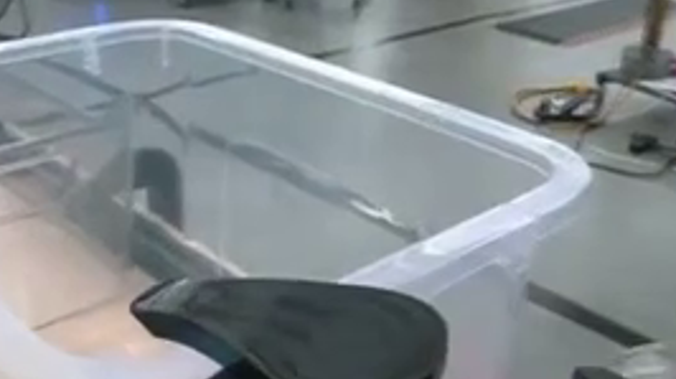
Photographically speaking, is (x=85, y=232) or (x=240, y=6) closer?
(x=85, y=232)

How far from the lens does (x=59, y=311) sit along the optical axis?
16.47 inches

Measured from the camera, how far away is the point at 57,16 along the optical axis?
416.3 centimetres

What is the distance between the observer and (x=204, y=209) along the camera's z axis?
41.2cm

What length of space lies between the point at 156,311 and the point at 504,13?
4.506m

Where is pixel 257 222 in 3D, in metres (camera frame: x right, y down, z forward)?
(-0.038, 0.016, 0.385)

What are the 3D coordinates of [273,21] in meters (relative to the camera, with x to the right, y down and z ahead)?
(-0.327, -0.832, 4.196)

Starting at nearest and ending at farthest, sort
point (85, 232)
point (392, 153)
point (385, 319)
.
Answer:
point (385, 319), point (392, 153), point (85, 232)

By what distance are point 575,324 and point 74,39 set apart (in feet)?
5.574

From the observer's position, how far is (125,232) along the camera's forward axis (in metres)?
0.435

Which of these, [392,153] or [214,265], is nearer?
[392,153]

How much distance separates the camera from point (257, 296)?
10.9cm

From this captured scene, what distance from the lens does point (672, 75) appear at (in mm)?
3114

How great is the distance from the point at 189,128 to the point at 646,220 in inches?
86.67

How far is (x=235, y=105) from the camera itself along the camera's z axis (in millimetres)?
378

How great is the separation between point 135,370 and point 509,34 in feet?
13.519

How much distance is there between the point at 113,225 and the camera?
1.405 ft

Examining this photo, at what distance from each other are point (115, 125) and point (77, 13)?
4098 millimetres

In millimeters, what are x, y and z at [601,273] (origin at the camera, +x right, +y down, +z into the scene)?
(678, 219, 2108)

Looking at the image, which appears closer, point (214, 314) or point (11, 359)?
point (214, 314)

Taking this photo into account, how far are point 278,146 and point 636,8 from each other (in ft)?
15.054

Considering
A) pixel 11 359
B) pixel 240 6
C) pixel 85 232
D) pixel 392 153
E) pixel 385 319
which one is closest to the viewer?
pixel 385 319

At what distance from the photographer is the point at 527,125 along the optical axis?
3.004 meters
